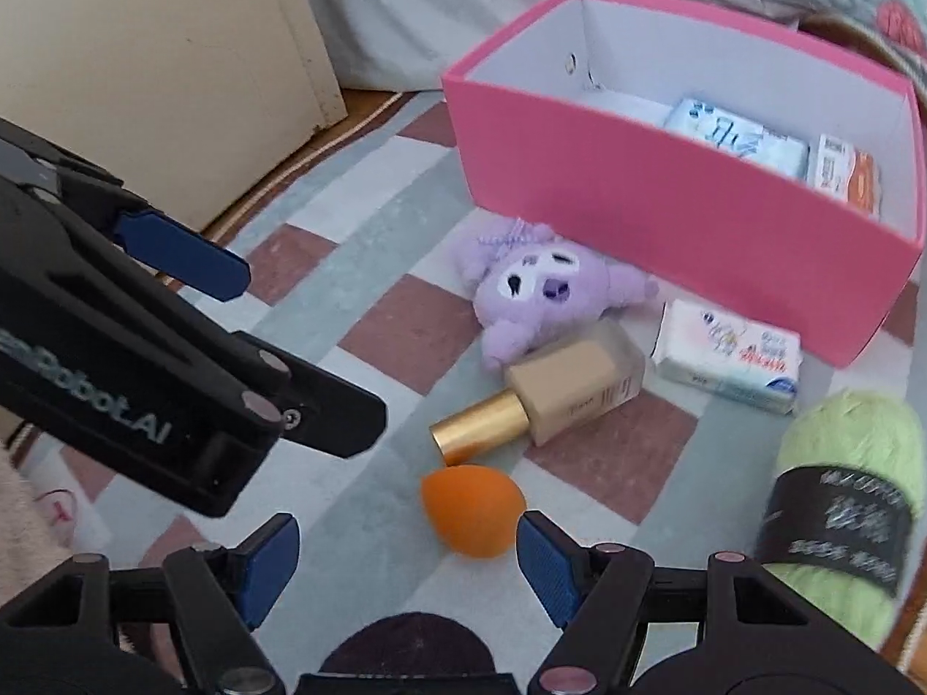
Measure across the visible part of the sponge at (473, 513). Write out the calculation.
Actual size ≈ 4.1 cm
Edges: (473, 465), (473, 558)
Size in pixels = 558 - 465 = 93 px
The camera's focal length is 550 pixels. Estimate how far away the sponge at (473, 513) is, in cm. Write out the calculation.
Distance from the camera = focal length · actual size / size in pixels = 550 · 4.1 / 93 = 24.2 cm
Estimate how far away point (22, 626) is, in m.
0.061
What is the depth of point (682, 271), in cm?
26.7
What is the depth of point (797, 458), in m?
0.164
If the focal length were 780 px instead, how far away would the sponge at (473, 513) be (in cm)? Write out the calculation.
Distance from the camera = focal length · actual size / size in pixels = 780 · 4.1 / 93 = 34.4 cm
